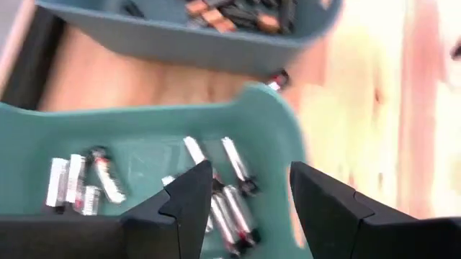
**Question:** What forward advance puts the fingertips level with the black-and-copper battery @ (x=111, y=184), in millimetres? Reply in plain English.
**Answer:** Projected onto the approach axis, the distance from the fingertips to the black-and-copper battery @ (x=111, y=184) comes to 66 mm.

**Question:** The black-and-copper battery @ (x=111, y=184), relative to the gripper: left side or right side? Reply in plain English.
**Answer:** For alignment with the black-and-copper battery @ (x=111, y=184), the direction of travel is left.

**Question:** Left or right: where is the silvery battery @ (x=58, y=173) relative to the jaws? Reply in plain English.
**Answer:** Relative to my fingers, the silvery battery @ (x=58, y=173) is on my left.

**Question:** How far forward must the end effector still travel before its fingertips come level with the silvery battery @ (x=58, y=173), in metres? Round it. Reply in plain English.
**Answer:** Projected onto the approach axis, the distance from the fingertips to the silvery battery @ (x=58, y=173) comes to 0.06 m.

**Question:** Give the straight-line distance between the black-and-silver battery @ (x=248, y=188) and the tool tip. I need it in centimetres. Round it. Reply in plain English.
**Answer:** Right now, the black-and-silver battery @ (x=248, y=188) is 8 cm from the gripper tips.

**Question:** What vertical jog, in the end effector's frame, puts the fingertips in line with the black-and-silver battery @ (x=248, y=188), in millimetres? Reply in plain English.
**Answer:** The up/down offset of the black-and-silver battery @ (x=248, y=188) from the tool axis, in gripper coordinates, is 51 mm down.

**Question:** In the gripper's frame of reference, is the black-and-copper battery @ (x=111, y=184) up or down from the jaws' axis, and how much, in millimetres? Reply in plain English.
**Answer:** The gripper's vertical error to the black-and-copper battery @ (x=111, y=184), expressed in its own frame, is 50 mm down.

